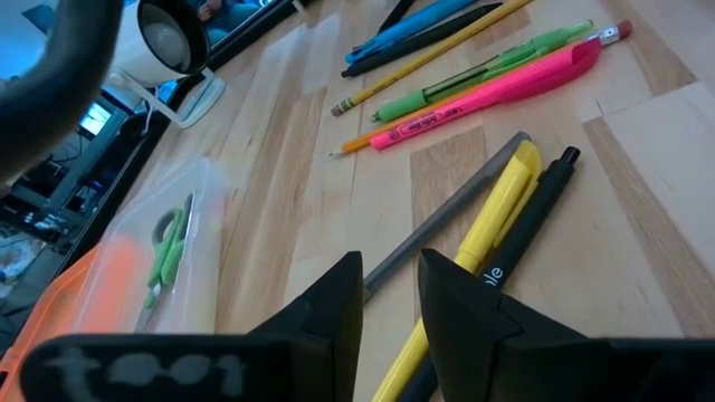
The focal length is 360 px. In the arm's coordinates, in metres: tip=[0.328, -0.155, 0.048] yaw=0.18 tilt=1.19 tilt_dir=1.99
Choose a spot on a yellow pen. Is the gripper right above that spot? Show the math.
Yellow pen: at (517, 182)
Spot straight below the gripper: (461, 338)
Error right in the image: about 0.043 m
Error up in the image: about 0.055 m
Image right, in the arm's axes = (cos(yaw), sin(yaw)) = (cos(0.18), sin(0.18)) = (0.984, 0.179)
Image up, in the arm's axes = (-sin(yaw), cos(yaw)) = (-0.179, 0.984)
Move = error right * image right + error up * image up = 0.043 * (0.984, 0.179) + 0.055 * (-0.179, 0.984) = (0.032, 0.062) m
Target = tip + move = (0.328, -0.155) + (0.032, 0.062) = (0.360, -0.093) m
Length of the move = sqrt(0.032^2 + 0.062^2) = 0.070 m
Lined up (within 0.02 m)? 0.070 >= 0.02, so no
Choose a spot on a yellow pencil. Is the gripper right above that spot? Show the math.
Yellow pencil: at (460, 37)
Spot straight below the gripper: (461, 338)
Error right in the image: about 0.048 m
Error up in the image: about 0.208 m
Image right, in the arm's axes = (cos(yaw), sin(yaw)) = (cos(0.18), sin(0.18)) = (0.984, 0.179)
Image up, in the arm's axes = (-sin(yaw), cos(yaw)) = (-0.179, 0.984)
Move = error right * image right + error up * image up = 0.048 * (0.984, 0.179) + 0.208 * (-0.179, 0.984) = (0.010, 0.213) m
Target = tip + move = (0.328, -0.155) + (0.010, 0.213) = (0.338, 0.058) m
Length of the move = sqrt(0.010^2 + 0.213^2) = 0.213 m
Lined up (within 0.02 m)? 0.213 >= 0.02, so no
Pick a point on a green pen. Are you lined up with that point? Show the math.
Green pen: at (556, 38)
Spot straight below the gripper: (461, 338)
Error right in the image: about 0.092 m
Error up in the image: about 0.143 m
Image right, in the arm's axes = (cos(yaw), sin(yaw)) = (cos(0.18), sin(0.18)) = (0.984, 0.179)
Image up, in the arm's axes = (-sin(yaw), cos(yaw)) = (-0.179, 0.984)
Move = error right * image right + error up * image up = 0.092 * (0.984, 0.179) + 0.143 * (-0.179, 0.984) = (0.065, 0.157) m
Target = tip + move = (0.328, -0.155) + (0.065, 0.157) = (0.393, 0.002) m
Length of the move = sqrt(0.065^2 + 0.157^2) = 0.170 m
Lined up (within 0.02 m)? 0.170 >= 0.02, so no
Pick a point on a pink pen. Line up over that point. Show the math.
Pink pen: at (560, 67)
Spot straight below the gripper: (461, 338)
Error right in the image: about 0.084 m
Error up in the image: about 0.116 m
Image right, in the arm's axes = (cos(yaw), sin(yaw)) = (cos(0.18), sin(0.18)) = (0.984, 0.179)
Image up, in the arm's axes = (-sin(yaw), cos(yaw)) = (-0.179, 0.984)
Move = error right * image right + error up * image up = 0.084 * (0.984, 0.179) + 0.116 * (-0.179, 0.984) = (0.062, 0.129) m
Target = tip + move = (0.328, -0.155) + (0.062, 0.129) = (0.390, -0.026) m
Length of the move = sqrt(0.062^2 + 0.129^2) = 0.143 m
Lined up before moving (within 0.02 m)? 0.143 >= 0.02, so no
